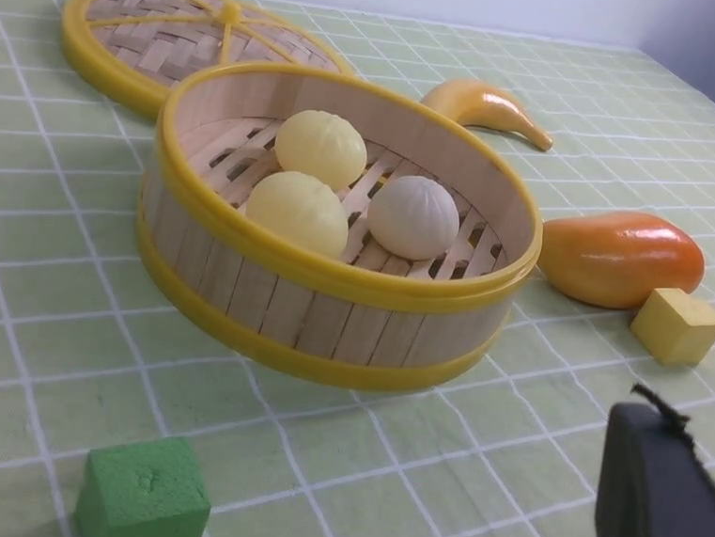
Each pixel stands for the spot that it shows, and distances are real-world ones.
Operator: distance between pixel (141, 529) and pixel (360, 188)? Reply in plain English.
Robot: The real-world distance between pixel (141, 529) and pixel (360, 188) is approximately 10.7 inches.
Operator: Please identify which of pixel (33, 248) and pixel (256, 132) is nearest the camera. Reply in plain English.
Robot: Depth-wise, of pixel (33, 248) and pixel (256, 132), the nearer is pixel (33, 248).
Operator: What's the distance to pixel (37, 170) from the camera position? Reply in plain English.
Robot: From where the picture was taken, pixel (37, 170) is about 18.2 inches away.
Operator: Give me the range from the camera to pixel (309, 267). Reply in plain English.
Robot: From the viewpoint of this photo, pixel (309, 267) is 14.7 inches away.
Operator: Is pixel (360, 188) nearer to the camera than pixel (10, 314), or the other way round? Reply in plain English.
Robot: In this photo, of pixel (10, 314) and pixel (360, 188), the one closer to the camera is pixel (10, 314).
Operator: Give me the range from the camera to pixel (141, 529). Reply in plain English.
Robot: Along the camera's viewing axis, pixel (141, 529) is 11.2 inches out.
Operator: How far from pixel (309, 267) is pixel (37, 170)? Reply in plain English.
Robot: Taking depth into account, pixel (37, 170) and pixel (309, 267) are 7.2 inches apart.
